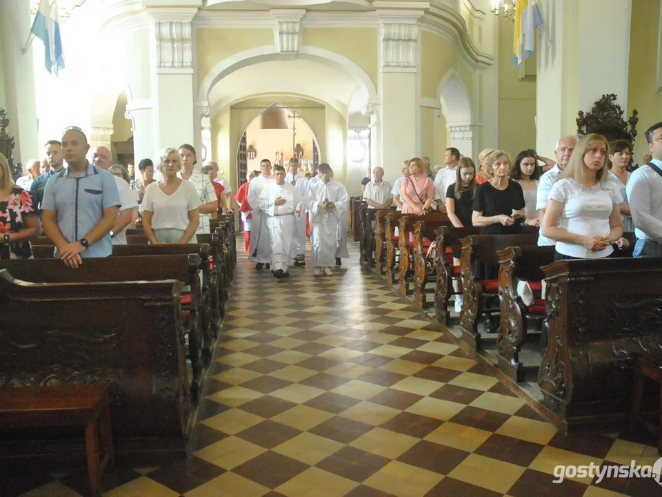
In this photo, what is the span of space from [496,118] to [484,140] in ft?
2.08

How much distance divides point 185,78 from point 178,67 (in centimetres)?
21

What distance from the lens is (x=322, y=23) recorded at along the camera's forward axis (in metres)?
10.7

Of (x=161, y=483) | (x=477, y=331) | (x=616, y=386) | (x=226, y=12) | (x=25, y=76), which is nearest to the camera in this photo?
(x=161, y=483)

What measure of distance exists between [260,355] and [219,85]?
1132cm

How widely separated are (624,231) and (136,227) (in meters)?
5.29

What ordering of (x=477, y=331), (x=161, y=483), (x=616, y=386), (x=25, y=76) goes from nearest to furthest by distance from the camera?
(x=161, y=483) → (x=616, y=386) → (x=477, y=331) → (x=25, y=76)

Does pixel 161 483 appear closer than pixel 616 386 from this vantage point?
Yes

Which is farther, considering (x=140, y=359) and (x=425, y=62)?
(x=425, y=62)

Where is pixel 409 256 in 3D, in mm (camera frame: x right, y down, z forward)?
(913, 93, 6951)

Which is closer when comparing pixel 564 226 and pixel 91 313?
pixel 91 313

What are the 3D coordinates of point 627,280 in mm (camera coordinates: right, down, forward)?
(1643, 178, 3324)

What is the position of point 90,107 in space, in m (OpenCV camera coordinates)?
(-5.12, -3.00, 12.55)

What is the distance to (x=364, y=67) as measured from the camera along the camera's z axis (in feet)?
35.9

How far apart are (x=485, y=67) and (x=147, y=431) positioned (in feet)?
42.9

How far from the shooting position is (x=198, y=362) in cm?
404

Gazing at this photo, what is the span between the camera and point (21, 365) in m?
2.90

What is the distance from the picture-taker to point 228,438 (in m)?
3.32

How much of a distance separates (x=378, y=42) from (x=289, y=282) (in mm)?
5178

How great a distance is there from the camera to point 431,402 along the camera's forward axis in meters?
3.79

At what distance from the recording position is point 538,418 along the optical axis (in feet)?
11.5

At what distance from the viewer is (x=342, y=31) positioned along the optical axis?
10810 mm

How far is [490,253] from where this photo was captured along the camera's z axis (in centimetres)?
496
